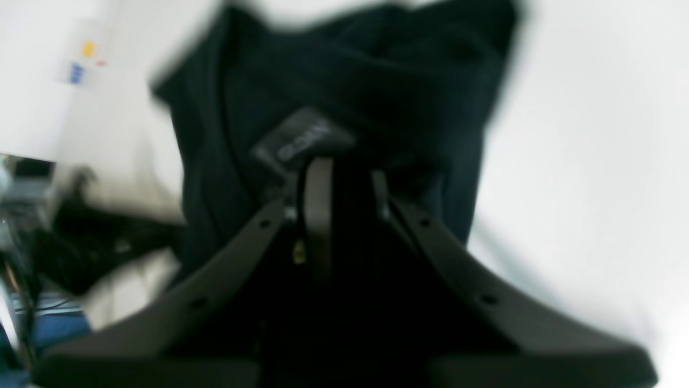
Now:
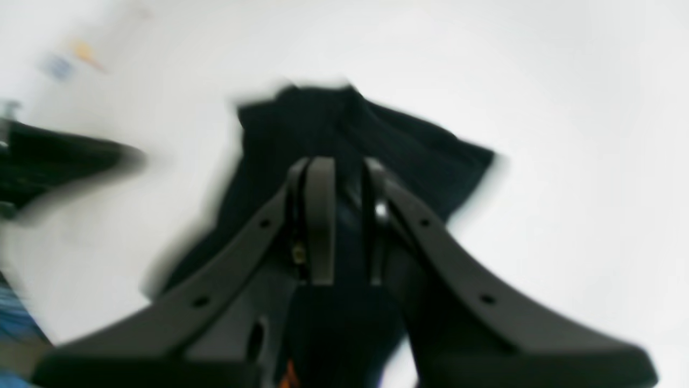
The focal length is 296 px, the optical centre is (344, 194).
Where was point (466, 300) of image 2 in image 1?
on the gripper
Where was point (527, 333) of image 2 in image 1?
on the gripper
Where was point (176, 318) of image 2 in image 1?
on the gripper
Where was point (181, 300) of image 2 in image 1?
on the gripper
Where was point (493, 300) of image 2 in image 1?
on the gripper
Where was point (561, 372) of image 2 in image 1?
on the gripper
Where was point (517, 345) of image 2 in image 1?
on the gripper
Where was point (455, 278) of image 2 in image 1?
on the gripper
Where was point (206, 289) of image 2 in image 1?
on the gripper
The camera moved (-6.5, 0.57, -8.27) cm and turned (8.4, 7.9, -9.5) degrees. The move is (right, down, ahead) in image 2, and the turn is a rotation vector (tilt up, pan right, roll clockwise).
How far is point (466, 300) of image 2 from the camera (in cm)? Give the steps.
In image 1: it moves with the camera, so can't triangulate
Depth by eye ≈ 5.7 cm
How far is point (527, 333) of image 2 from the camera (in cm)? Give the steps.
In image 1: it moves with the camera, so can't triangulate
Depth by eye ≈ 4.9 cm
